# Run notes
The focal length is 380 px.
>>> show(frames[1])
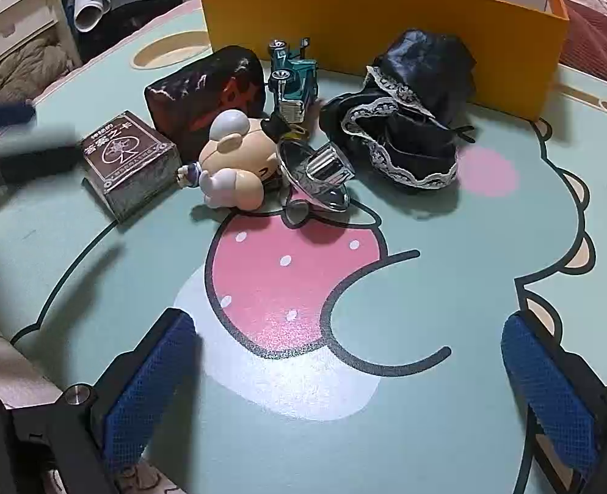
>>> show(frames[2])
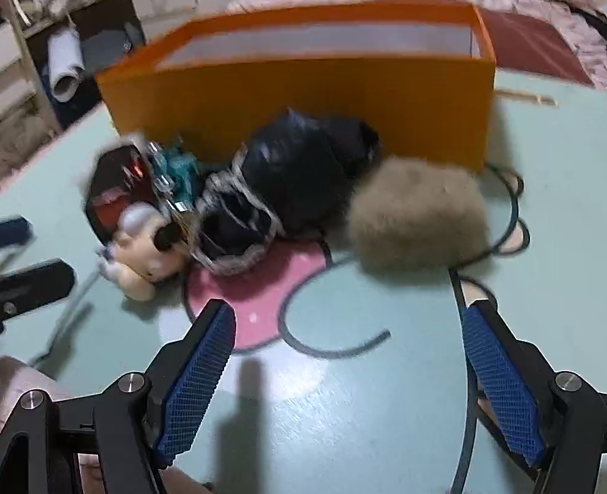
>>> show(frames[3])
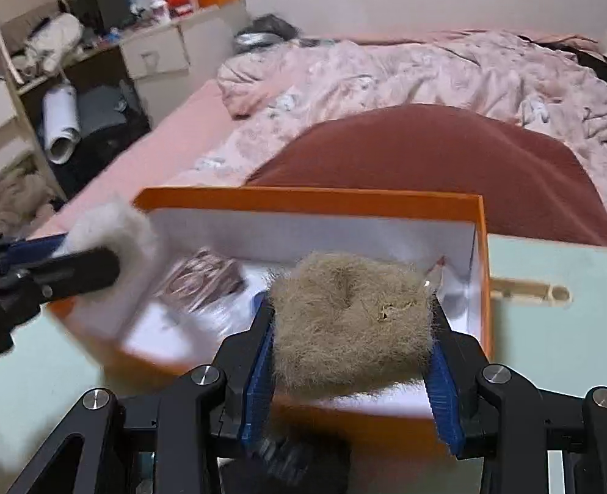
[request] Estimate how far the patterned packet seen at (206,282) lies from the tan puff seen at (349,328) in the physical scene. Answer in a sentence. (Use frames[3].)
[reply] The distance separating the tan puff seen at (349,328) and the patterned packet seen at (206,282) is roughly 20.0cm.
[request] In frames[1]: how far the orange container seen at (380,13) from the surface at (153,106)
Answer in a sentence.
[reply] The actual distance between the orange container seen at (380,13) and the surface at (153,106) is close to 13.2cm.
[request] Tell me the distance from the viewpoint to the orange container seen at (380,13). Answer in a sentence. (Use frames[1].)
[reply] As far as I can tell, the orange container seen at (380,13) is 17.5cm from the camera.
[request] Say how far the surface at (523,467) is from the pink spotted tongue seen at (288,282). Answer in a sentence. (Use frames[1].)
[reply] The direct distance between the surface at (523,467) and the pink spotted tongue seen at (288,282) works out to 10.3cm.
